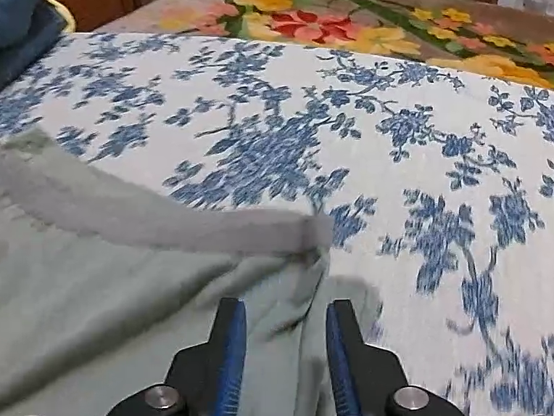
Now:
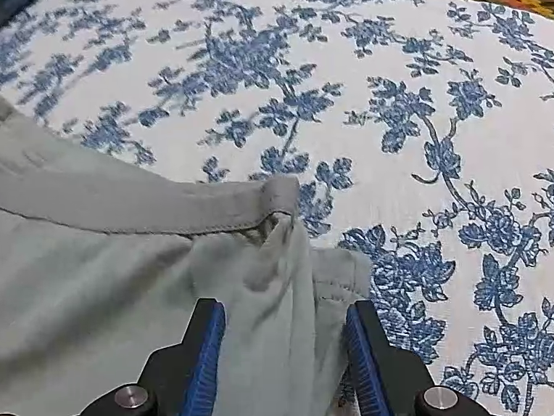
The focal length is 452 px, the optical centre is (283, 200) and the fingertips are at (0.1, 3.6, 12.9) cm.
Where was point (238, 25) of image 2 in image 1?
[264, 108]
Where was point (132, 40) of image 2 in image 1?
[149, 117]
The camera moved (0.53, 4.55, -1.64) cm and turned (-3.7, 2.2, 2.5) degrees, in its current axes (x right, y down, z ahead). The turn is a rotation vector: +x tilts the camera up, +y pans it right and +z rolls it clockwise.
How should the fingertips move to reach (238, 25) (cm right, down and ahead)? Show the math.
Match in image 1: (264, 108)
Lens distortion: too large to triangulate
Depth by eye ~ 29.1 cm
Right of the camera ~ -3.0 cm
Down from the camera ~ -12.0 cm
Offset = (right, down, depth) - fingertips = (-3.0, -12.0, 29.1) - (0.1, 3.6, 12.9) = (-3.1, -15.6, 16.2) cm
Between the fingers? no
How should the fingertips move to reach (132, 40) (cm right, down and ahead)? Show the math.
Match in image 1: (149, 117)
Lens distortion: too large to triangulate
Depth by eye ~ 29.0 cm
Right of the camera ~ -10.6 cm
Down from the camera ~ -11.3 cm
Offset = (right, down, depth) - fingertips = (-10.6, -11.3, 29.0) - (0.1, 3.6, 12.9) = (-10.7, -14.9, 16.1) cm
Between the fingers? no
